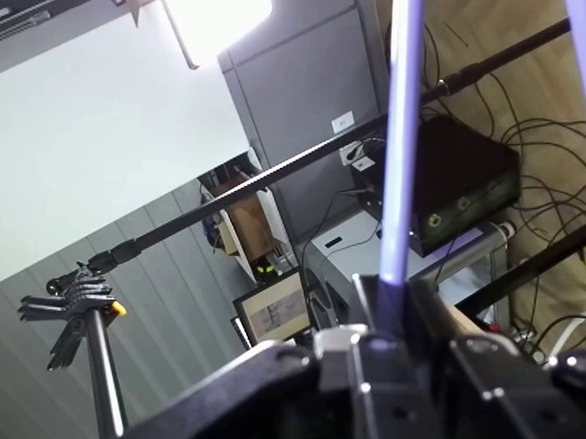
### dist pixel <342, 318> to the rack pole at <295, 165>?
Best guess: 1.89 m.

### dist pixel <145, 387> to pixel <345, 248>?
Best guess: 1.85 m.

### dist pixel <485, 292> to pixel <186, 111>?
Best guess: 1.49 m.

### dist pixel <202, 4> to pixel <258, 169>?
Best guess: 1.78 m.

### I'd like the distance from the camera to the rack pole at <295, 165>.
The rack pole at <295, 165> sits about 1.10 m away.

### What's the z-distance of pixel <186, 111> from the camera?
2.71 m, roughly.

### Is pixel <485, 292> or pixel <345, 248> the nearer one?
Pixel <485, 292> is closest.

